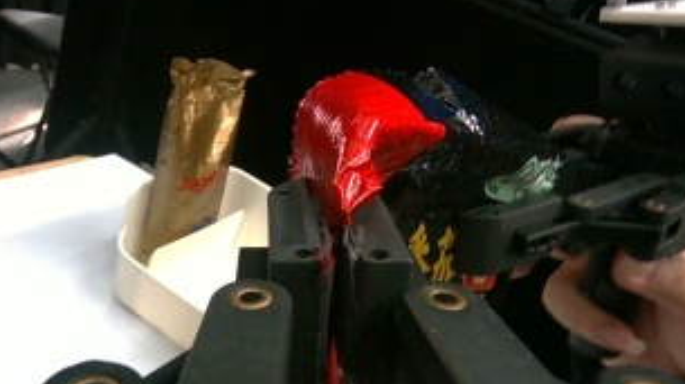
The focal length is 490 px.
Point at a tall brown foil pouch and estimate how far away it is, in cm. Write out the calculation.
Location: (203, 111)
Opposite edges: (183, 234), (213, 61)
Size in pixels = sqrt((213 - 183)**2 + (234 - 61)**2) = 176 px
Actual size ~ 13.5 cm
Depth = focal length * actual size / size in pixels = 490 * 13.5 / 176 = 37.6 cm
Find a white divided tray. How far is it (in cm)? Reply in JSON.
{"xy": [167, 290], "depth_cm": 33.8}
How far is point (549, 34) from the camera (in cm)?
82.8
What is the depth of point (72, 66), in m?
1.314
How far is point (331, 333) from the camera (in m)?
0.088
